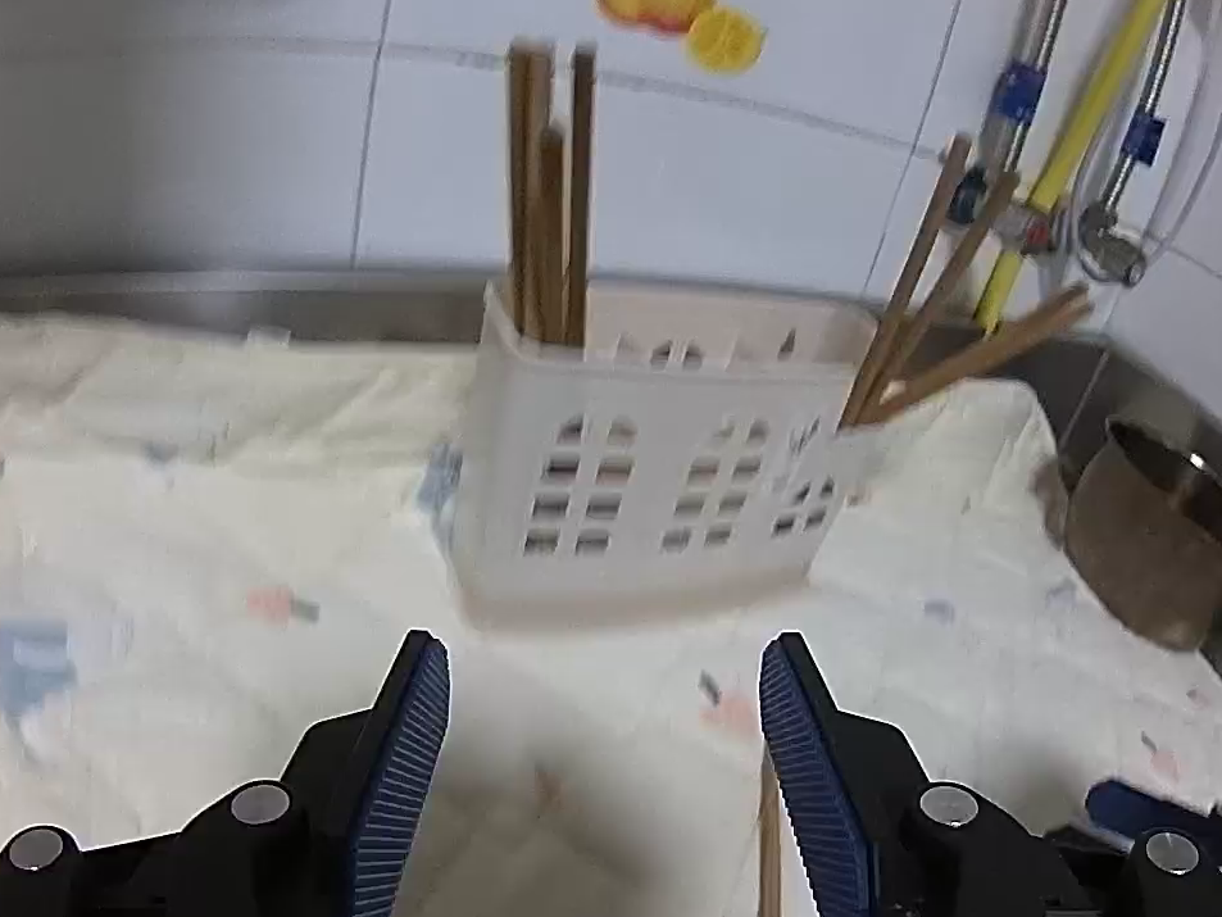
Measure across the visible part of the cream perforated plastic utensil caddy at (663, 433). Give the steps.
True size ≈ 14.7 cm
Edge pixels: (663, 286), (663, 604)
Size in the image = 604 - 286 = 318 px
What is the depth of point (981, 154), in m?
0.47
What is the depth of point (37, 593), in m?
0.27
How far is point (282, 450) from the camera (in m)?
0.37
